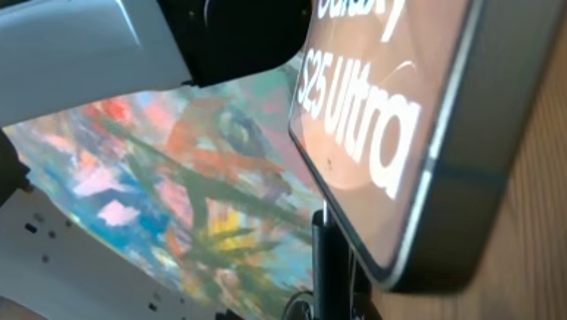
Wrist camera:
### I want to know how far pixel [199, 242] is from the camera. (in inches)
54.6 inches

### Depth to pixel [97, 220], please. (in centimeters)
141.5 centimeters

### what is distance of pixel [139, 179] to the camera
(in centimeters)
123.3 centimeters

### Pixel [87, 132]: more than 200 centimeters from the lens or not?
no

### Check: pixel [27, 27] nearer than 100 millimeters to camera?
no

